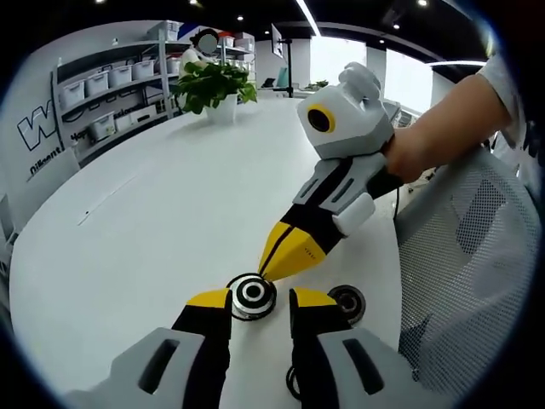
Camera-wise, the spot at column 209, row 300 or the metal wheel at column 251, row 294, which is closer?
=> spot at column 209, row 300
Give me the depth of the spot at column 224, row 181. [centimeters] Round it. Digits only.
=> 33
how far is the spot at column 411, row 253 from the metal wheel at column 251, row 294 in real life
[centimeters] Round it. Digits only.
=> 23
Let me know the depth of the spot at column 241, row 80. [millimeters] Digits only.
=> 595
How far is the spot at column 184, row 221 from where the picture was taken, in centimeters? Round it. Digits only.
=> 25
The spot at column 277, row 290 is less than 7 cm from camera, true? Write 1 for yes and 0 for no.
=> 0
